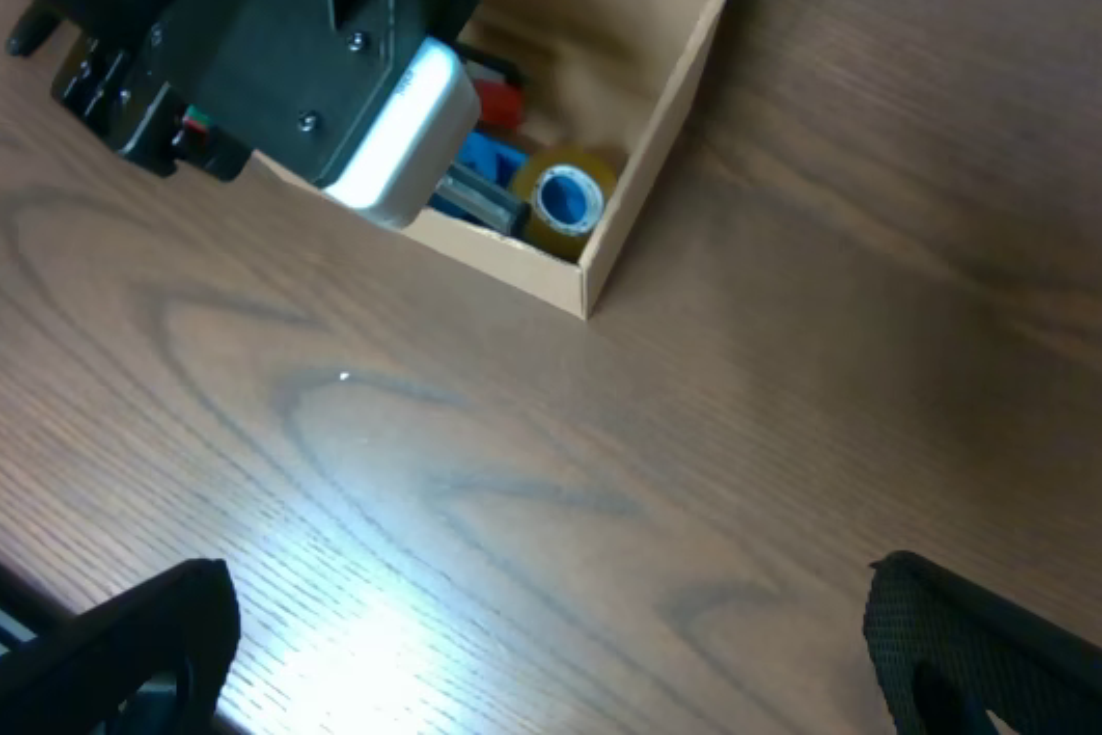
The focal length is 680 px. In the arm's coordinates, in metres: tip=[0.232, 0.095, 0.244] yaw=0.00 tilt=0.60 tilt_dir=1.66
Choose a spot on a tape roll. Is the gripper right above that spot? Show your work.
Tape roll: pixel (561, 183)
Going straight down, the gripper lands at: (574, 510)
Gap right in the picture ≈ -0.007 m
Gap up in the picture ≈ 0.161 m
Picture right, in the arm's axes = (cos(yaw), sin(yaw)) = (cos(0.00), sin(0.00)) = (1.000, 0.000)
Picture up, in the arm's axes = (-sin(yaw), cos(yaw)) = (0.000, 1.000)
Move = gap right × picture right + gap up × picture up = -0.007 × (1.000, 0.000) + 0.161 × (0.000, 1.000) = (-0.007, 0.161) m
New position = tip + move = (0.232, 0.095) + (-0.007, 0.161) = (0.225, 0.256) m
Length of the move = √((-0.007)² + 0.161²) = 0.161 m
Lined up (within 0.02 m)? 0.161 ≥ 0.02, so no
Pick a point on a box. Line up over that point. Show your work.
Box: pixel (607, 46)
Going straight down, the gripper lands at: (574, 510)
Gap right in the picture ≈ 0.016 m
Gap up in the picture ≈ 0.235 m
Picture right, in the arm's axes = (cos(yaw), sin(yaw)) = (cos(0.00), sin(0.00)) = (1.000, 0.000)
Picture up, in the arm's axes = (-sin(yaw), cos(yaw)) = (0.000, 1.000)
Move = gap right × picture right + gap up × picture up = 0.016 × (1.000, 0.000) + 0.235 × (0.000, 1.000) = (0.016, 0.235) m
New position = tip + move = (0.232, 0.095) + (0.016, 0.235) = (0.248, 0.330) m
Length of the move = √(0.016² + 0.235²) = 0.236 m
Already lined up (within 0.02 m)? 0.236 ≥ 0.02, so no
